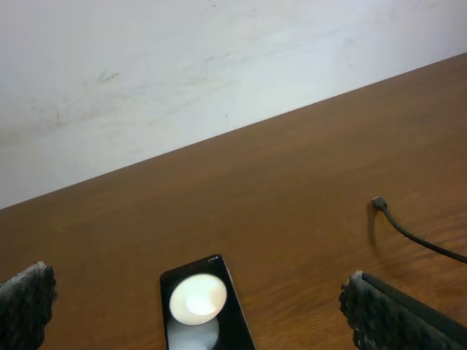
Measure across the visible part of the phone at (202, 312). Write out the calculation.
Real size ~ 7.1 cm
Edges: (164, 325), (238, 300)
Apparent size = sqrt((238 - 164)**2 + (325 - 300)**2) = 78 px
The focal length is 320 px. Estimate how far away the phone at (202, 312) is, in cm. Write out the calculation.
Distance = focal length * real size / apparent size = 320 * 7.1 / 78 = 29.1 cm
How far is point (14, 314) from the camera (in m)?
0.076
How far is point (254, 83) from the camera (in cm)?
60.6
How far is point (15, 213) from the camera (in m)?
0.587
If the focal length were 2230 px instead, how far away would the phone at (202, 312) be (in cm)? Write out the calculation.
Distance = focal length * real size / apparent size = 2230 * 7.1 / 78 = 203.0 cm
